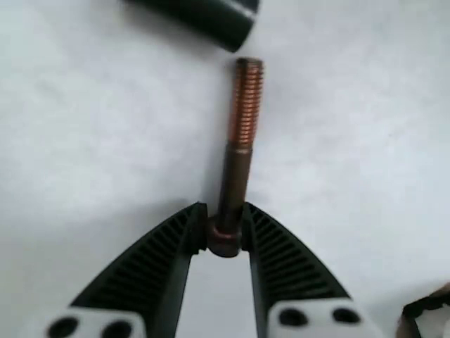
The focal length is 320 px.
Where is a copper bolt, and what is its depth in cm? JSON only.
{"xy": [239, 140], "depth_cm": 11.3}
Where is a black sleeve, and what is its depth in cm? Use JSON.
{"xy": [203, 15], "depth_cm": 8.4}
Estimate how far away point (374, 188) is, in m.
0.14
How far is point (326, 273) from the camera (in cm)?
9.0
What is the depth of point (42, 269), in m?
0.13
